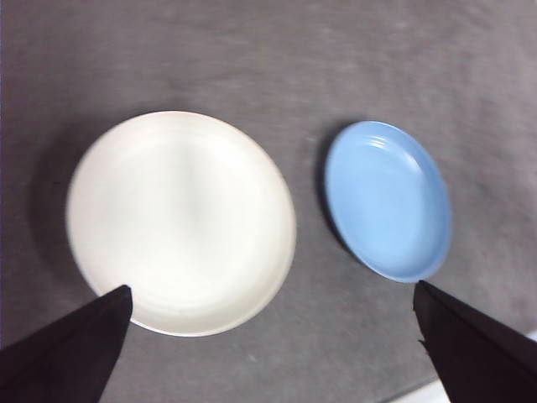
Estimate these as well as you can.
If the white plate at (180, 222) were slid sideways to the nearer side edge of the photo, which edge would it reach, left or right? Left.
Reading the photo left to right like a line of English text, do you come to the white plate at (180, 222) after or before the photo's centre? Before.
